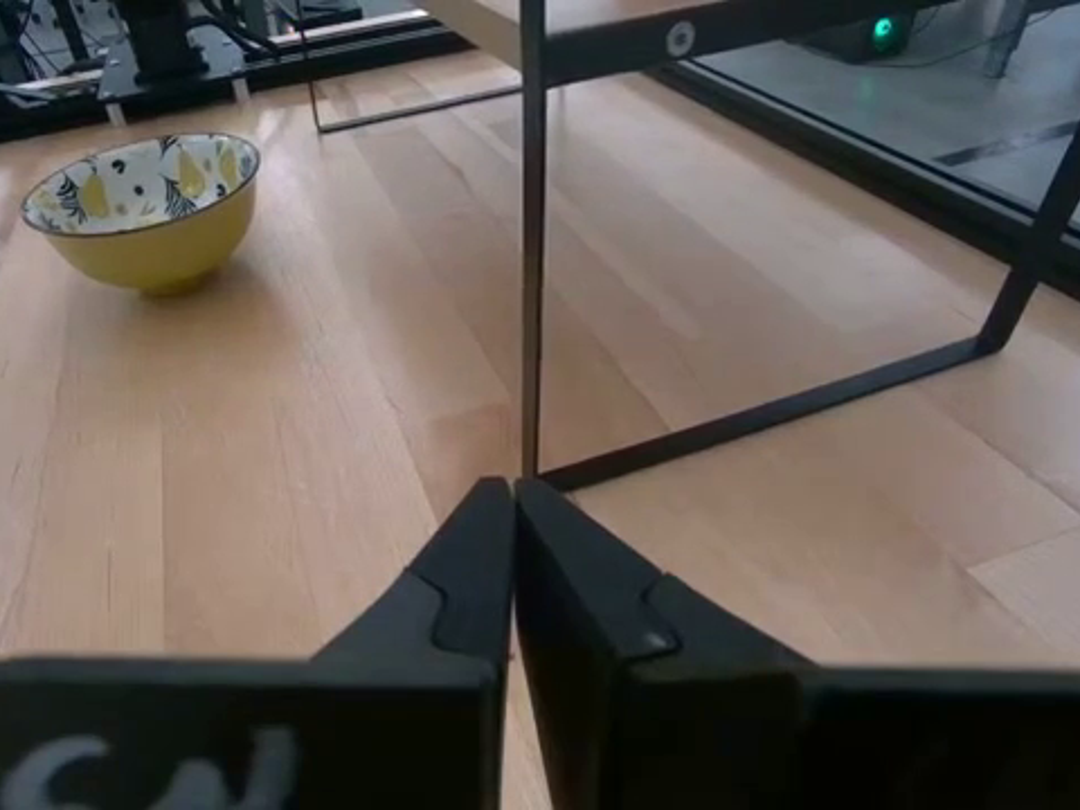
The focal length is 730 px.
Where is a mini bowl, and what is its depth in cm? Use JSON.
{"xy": [176, 172], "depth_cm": 42.0}
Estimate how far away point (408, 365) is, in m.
0.317
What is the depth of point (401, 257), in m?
0.389
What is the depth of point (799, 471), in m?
0.249
